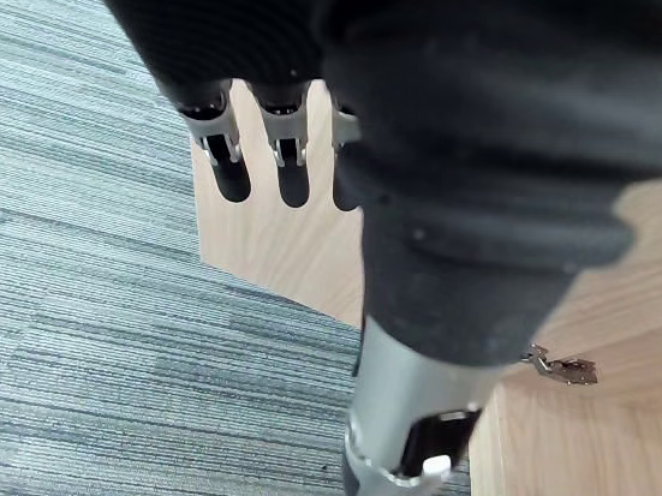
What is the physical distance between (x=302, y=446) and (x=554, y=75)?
0.496 m

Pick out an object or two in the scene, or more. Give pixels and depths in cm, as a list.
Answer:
- metal hinge (561, 369): 40.9 cm

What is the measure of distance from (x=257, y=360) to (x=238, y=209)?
23.5 cm

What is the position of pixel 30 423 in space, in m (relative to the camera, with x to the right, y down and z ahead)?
(-0.330, 0.193, 0.394)

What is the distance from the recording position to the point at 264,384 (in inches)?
18.80

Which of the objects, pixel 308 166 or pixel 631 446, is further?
pixel 631 446

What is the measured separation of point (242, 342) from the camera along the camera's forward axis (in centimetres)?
49.8

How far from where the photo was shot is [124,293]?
490 millimetres

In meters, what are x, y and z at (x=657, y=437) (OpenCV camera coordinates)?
(0.482, 0.280, 0.514)

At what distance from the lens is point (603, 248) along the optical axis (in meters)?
0.065

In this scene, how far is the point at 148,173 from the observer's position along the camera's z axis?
0.595m

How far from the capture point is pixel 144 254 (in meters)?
0.525

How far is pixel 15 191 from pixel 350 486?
2.116 feet

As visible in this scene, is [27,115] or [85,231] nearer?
[85,231]

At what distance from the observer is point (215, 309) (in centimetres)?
51.0

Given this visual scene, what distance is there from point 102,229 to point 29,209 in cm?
9.7

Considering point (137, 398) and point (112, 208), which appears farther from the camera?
point (112, 208)

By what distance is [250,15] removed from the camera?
0.061m
